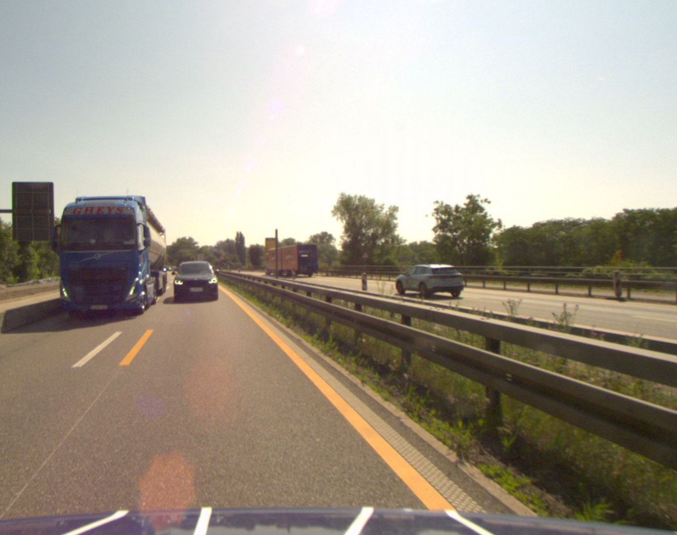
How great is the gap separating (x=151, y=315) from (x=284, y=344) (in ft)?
23.2

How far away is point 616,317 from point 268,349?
43.1 feet

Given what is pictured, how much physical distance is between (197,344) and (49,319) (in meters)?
7.41

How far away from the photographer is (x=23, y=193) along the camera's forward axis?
1165 inches

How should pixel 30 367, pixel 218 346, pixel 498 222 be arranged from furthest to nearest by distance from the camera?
pixel 498 222, pixel 218 346, pixel 30 367

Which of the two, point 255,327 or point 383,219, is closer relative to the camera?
point 255,327

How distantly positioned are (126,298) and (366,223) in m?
56.7

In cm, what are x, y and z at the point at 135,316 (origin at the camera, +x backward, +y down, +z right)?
(-1383, 153, -635)

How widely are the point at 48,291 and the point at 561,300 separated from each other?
2754cm

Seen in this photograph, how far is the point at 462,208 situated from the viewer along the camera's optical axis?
1993 inches

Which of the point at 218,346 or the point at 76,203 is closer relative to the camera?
the point at 218,346

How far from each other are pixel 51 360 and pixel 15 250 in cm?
3305

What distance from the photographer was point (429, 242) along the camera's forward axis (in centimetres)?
4944

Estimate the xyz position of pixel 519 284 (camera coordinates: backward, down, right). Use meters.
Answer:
(-34.09, 1.10, 10.50)

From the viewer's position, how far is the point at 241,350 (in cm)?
883

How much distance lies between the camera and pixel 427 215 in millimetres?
52705

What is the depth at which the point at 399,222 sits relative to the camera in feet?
221

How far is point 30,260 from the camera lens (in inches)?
1490

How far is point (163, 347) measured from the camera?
893 centimetres

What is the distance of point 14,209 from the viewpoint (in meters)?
29.5

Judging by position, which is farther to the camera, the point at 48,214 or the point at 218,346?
the point at 48,214

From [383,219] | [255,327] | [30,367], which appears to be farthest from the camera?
[383,219]

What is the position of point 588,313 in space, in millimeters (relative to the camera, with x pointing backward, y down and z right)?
(-19233, 1575, 7997)
